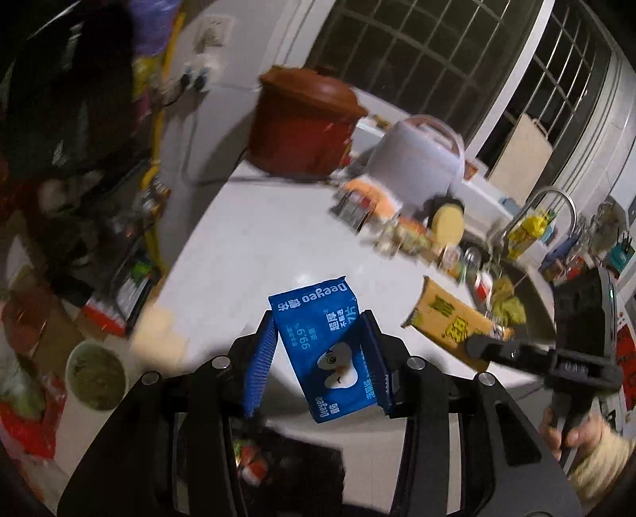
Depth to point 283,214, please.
Around 387 mm.
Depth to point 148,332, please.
Around 181 mm.
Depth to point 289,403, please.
Around 200 mm.
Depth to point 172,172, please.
Around 645 mm.
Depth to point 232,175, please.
Around 414 mm.
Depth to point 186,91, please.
Around 471 mm.
